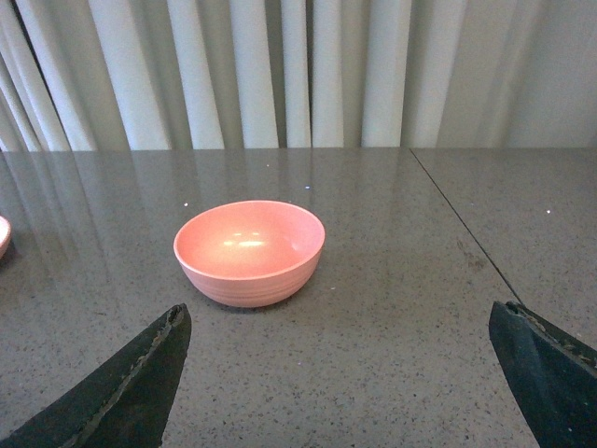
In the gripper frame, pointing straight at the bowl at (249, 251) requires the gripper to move down.
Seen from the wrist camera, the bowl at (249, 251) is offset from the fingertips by 6.0cm to the left.
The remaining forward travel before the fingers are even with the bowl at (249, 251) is 24.9cm.
